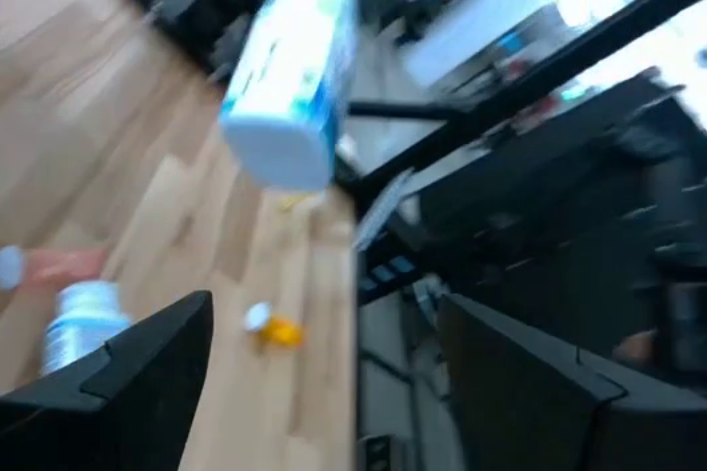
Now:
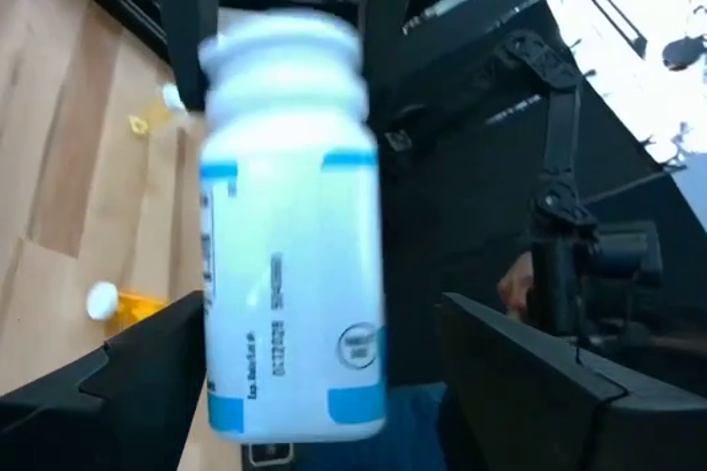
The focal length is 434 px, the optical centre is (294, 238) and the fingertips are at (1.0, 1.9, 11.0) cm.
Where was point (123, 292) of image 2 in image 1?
[273, 315]
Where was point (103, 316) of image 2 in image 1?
[254, 329]
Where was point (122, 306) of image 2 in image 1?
[269, 323]
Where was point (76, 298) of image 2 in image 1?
[238, 313]
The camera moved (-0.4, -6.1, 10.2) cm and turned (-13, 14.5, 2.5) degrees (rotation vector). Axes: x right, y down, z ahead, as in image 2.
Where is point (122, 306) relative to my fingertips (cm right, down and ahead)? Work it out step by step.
In image 1: (269, 323)
Lens distortion: small
Corrected for the turn = (269, 323) rotated by (13, -14.5, -2.5) degrees = (158, 228)
Disparity in y = 228 - 306 = -78 px
Pixels from centre = 228 - 238 = -10 px
Depth = (focal length * move down - pixels from centre * move ahead) / disparity = (434 * (-6.1) - (-10) * 10.2) / (-78) = (-2647.4 - (-102)) / (-78) = -2545.4 / (-78) = 32.6 cm
Right of the camera ≈ -13.1 cm
Down from the camera ≈ 5.2 cm
Offset = (right, down, depth) - fingertips = (-13.1, 5.2, 32.6) - (1.0, 1.9, 11.0) = (-14.1, 3.3, 21.6) cm
Between the fingers? no
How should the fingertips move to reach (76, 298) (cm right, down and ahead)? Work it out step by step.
In image 1: (238, 313)
Lens distortion: small
Corrected for the turn = (238, 313) rotated by (13, -14.5, -2.5) degrees = (123, 220)
Disparity in y = 220 - 298 = -78 px
Pixels from centre = 220 - 238 = -18 px
Depth = (focal length * move down - pixels from centre * move ahead) / disparity = (434 * (-6.1) - (-18) * 10.2) / (-78) = (-2647.4 - (-183.6)) / (-78) = -2463.8 / (-78) = 31.6 cm
Right of the camera ≈ -16.0 cm
Down from the camera ≈ 4.4 cm
Offset = (right, down, depth) - fingertips = (-16.0, 4.4, 31.6) - (1.0, 1.9, 11.0) = (-17.0, 2.5, 20.6) cm
Between the fingers? no
